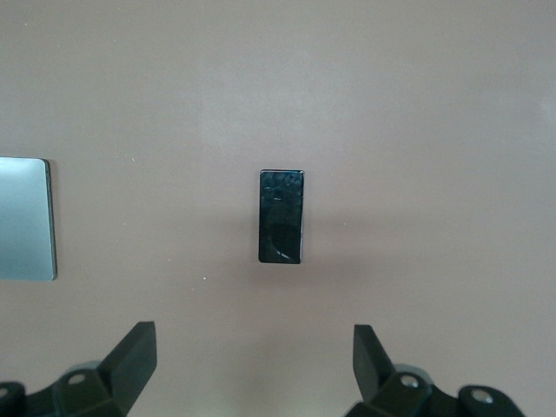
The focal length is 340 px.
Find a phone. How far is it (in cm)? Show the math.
Location: (281, 199)
Endpoints: (280, 262), (282, 170)
Apparent size = √((282 − 280)² + (262 − 170)²) = 92 px
Actual size ≈ 15.4 cm
Depth = focal length × actual size / apparent size = 340 × 15.4 / 92 = 56.9 cm
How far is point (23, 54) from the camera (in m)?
0.53
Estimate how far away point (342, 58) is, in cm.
52.4
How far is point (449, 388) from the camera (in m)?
0.61
